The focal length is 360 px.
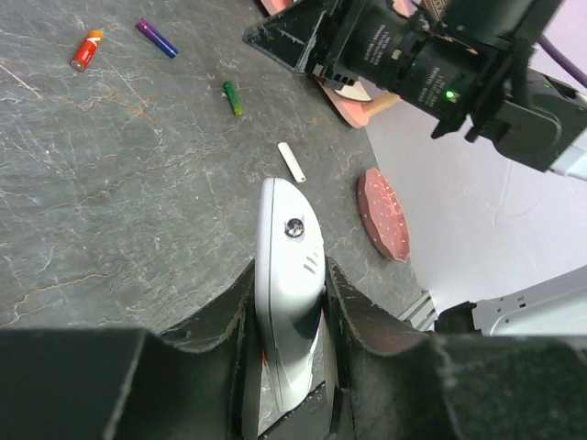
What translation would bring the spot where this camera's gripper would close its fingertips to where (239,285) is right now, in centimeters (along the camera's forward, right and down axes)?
(-3.7, -1.6, 0.1)

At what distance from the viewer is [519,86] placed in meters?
0.26

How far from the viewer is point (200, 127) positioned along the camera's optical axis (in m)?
0.37

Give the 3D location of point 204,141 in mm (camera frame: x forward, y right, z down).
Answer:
(370, -98, -82)

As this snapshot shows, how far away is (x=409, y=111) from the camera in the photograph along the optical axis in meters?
0.83

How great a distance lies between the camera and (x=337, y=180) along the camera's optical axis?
0.62 m

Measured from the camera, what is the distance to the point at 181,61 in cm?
38.1

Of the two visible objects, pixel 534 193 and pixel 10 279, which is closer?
pixel 10 279

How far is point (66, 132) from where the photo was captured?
253mm

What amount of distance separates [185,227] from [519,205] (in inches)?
27.48

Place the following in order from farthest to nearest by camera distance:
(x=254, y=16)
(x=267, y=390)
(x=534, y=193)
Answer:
(x=534, y=193)
(x=254, y=16)
(x=267, y=390)

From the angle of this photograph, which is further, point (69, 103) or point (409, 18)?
point (409, 18)

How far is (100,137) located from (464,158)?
72.4cm

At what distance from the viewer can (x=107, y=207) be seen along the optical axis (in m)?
0.26

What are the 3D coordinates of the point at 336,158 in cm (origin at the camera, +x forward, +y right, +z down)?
(64.9, 6.7, -11.3)

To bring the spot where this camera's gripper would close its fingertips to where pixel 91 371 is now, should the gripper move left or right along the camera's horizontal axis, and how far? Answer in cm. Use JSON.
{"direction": "left", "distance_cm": 1.6}

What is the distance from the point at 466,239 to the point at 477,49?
603 millimetres

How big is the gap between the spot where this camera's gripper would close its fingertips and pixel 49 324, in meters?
0.16

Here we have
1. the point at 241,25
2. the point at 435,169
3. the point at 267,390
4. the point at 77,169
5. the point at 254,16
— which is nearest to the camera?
the point at 77,169

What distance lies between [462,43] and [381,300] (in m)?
0.44

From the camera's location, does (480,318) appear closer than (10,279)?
No

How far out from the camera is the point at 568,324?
1.345ft

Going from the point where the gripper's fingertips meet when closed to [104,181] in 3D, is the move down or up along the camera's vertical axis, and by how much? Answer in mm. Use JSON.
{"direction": "up", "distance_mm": 48}

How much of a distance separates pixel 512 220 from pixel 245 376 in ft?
2.65

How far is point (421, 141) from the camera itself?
0.82 metres

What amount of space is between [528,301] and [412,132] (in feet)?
1.63

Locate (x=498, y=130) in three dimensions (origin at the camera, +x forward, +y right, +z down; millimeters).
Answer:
(278, 156, -70)
